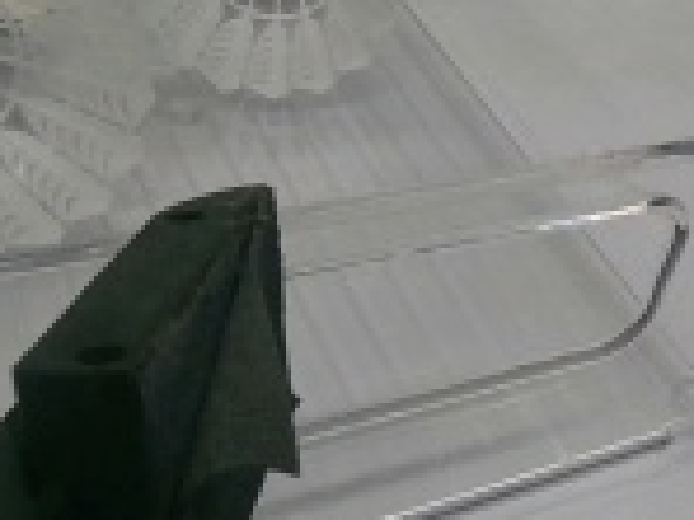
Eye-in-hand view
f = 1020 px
<question>distance the surface at (25, 325) and the surface at (518, 222)
In centimetres, please.</question>
<answer>5.9 cm.</answer>
<question>The surface at (344, 21) is how far from the camera? In centimetres, please.</question>
<answer>28.0 cm.</answer>
<question>How far back from the lens is the surface at (518, 222)? In centimetres, please.</question>
<answer>13.0 cm.</answer>
<question>What is the depth value of the surface at (246, 358)? In centimetres, please.</question>
<answer>9.5 cm.</answer>
<question>Work out how far the surface at (185, 386) is from the camera's viewpoint. In centimetres, please.</question>
<answer>8.3 cm.</answer>
